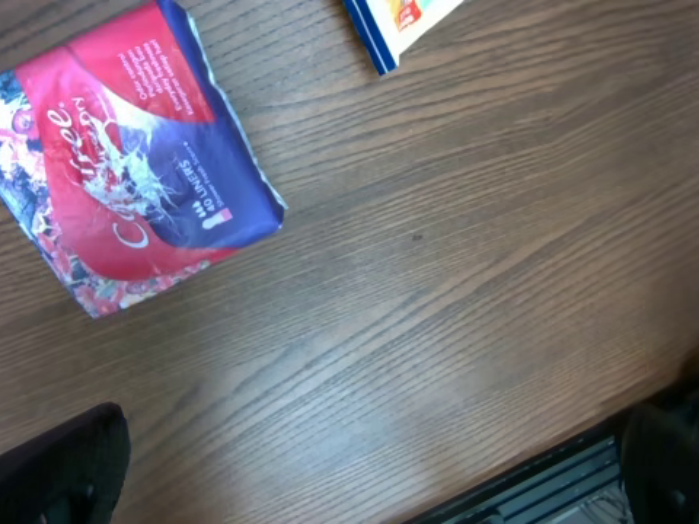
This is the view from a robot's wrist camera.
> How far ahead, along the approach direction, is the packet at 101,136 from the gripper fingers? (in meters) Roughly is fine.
It's 0.16 m.
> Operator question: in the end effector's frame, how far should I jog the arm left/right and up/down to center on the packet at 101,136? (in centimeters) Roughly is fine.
The gripper should go 13 cm to the left and 3 cm up.
